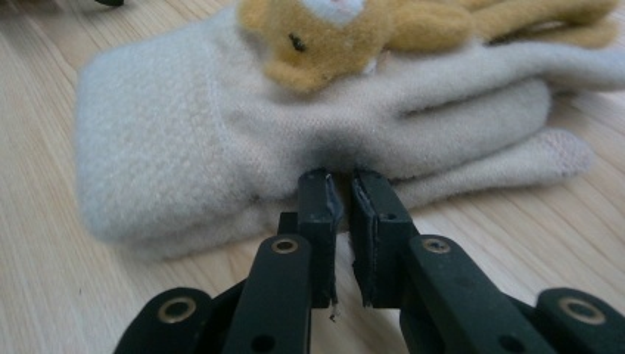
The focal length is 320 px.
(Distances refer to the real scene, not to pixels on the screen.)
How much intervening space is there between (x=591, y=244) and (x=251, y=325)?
113 millimetres

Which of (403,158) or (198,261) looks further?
(198,261)

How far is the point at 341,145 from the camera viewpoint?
0.300ft

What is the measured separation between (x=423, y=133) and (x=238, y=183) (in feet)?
0.195

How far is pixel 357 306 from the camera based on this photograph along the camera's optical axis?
0.103m

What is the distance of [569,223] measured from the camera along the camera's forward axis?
0.106m

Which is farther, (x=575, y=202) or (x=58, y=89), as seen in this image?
(x=58, y=89)

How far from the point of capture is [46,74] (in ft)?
0.579

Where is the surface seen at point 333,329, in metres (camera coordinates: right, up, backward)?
(0.007, -0.048, -0.101)

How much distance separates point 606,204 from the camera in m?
0.108

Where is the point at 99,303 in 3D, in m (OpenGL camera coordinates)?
(-0.075, -0.044, -0.113)

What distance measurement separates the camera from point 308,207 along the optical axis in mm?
79

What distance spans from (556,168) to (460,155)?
0.039 m

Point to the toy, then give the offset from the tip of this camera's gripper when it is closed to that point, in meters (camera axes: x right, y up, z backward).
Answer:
(354, 30), offset (0.004, 0.053, 0.015)

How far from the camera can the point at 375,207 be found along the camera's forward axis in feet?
0.257

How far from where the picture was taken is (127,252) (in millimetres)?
121

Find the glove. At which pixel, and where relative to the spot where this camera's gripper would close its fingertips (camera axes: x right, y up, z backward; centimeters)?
(223, 124), offset (-3.8, 2.6, 0.5)

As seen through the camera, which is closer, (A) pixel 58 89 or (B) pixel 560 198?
(B) pixel 560 198

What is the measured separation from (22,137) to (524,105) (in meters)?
0.216
